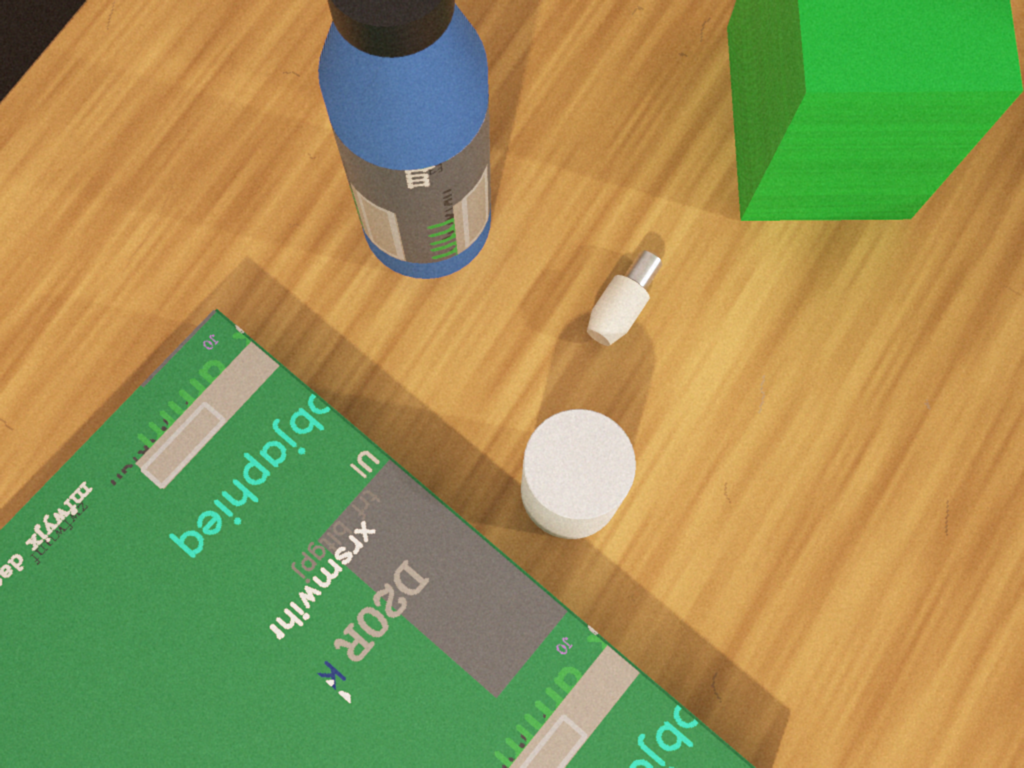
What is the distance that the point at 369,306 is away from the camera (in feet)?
1.274

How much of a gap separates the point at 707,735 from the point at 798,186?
0.575 feet

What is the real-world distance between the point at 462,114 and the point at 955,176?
201 mm

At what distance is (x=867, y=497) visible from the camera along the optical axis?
373mm

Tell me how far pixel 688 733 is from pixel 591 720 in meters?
0.028

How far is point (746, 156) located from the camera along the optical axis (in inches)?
15.24

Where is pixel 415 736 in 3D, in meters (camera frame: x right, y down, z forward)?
(-0.028, 0.101, 0.326)

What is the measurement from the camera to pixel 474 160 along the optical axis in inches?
12.78

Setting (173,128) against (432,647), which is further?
(173,128)

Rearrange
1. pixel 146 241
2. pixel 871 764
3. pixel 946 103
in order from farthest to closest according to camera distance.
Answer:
pixel 146 241 → pixel 871 764 → pixel 946 103

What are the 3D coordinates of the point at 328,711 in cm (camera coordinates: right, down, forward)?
(-5.3, 9.4, 32.8)

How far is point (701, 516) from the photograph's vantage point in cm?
37.1

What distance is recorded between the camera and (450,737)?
0.326m

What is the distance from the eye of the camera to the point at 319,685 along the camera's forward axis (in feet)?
1.081

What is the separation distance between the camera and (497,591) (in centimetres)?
33.7

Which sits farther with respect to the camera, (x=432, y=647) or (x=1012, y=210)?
(x=1012, y=210)

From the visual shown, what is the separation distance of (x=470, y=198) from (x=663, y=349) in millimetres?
88
